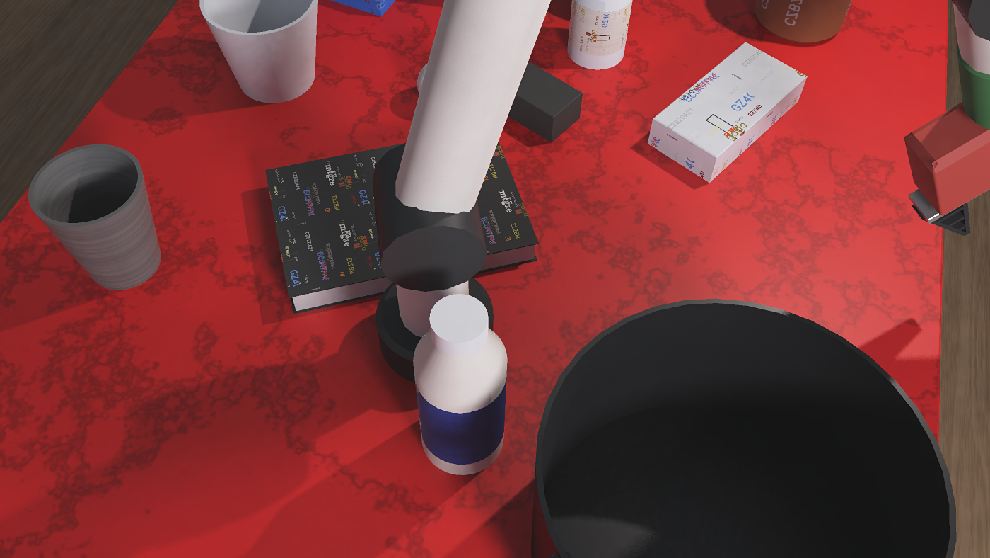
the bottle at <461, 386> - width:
4.9 cm
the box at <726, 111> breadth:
6.5 cm
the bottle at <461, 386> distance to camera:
48.9 cm
